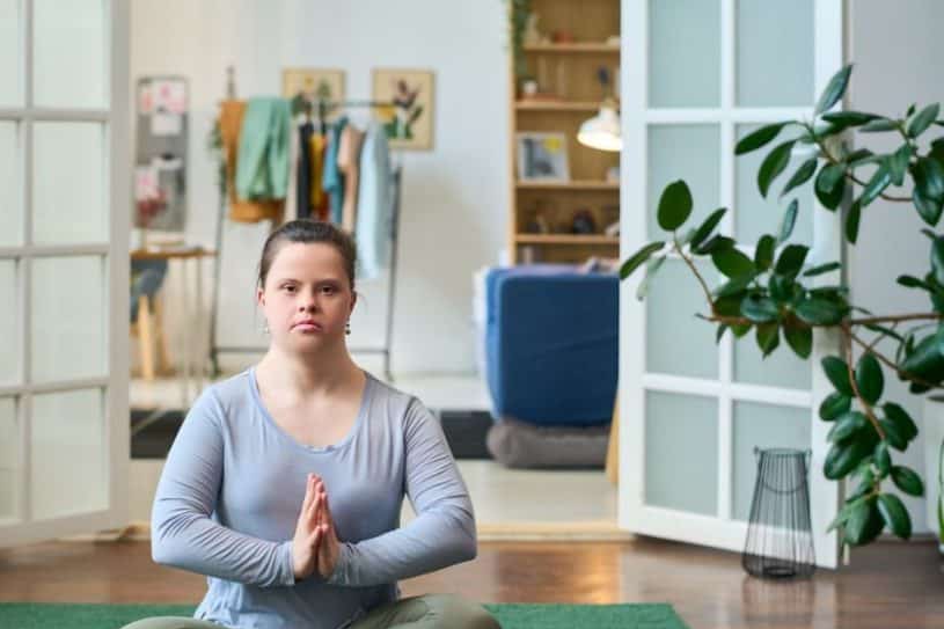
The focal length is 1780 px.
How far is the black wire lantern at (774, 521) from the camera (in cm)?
487.1
